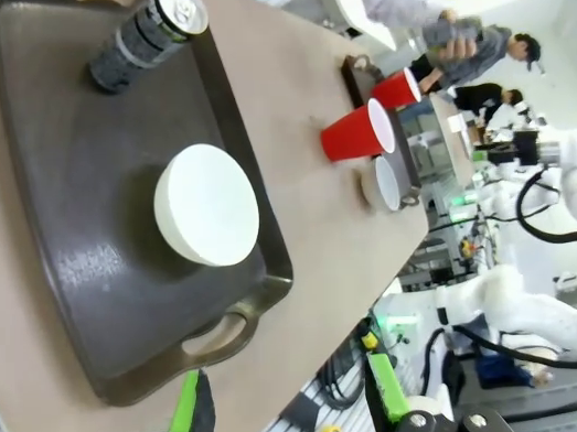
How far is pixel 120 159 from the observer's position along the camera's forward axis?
0.35m

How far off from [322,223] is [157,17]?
0.47m

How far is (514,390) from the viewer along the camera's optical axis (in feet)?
10.97

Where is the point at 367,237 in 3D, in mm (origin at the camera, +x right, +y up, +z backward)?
(167, -44, -831)

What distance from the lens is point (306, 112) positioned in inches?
28.53

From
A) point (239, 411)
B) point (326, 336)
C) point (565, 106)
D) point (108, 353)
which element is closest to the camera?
point (108, 353)

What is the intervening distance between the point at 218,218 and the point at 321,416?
0.63 m

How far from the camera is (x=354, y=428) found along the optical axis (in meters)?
0.90

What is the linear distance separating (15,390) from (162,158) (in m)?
0.26

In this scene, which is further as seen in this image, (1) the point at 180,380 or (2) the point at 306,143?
(2) the point at 306,143

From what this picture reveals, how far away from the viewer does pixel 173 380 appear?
34.8cm

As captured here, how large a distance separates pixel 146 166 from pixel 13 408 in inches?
9.92

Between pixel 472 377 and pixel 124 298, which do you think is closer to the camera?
pixel 124 298

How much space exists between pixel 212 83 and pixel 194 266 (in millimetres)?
222

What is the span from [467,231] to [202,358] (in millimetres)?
3080

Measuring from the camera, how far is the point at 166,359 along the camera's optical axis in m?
0.34

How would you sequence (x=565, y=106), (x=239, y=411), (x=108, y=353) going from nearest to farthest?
(x=108, y=353), (x=239, y=411), (x=565, y=106)

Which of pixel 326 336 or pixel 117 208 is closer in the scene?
pixel 117 208

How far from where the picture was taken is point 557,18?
10.330 feet

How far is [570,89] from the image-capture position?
3.24m

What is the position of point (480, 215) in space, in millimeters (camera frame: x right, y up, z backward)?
(1580, 15, -3041)

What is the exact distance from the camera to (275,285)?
468mm

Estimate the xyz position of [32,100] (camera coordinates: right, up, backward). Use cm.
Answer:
(-21.4, 10.0, -28.0)
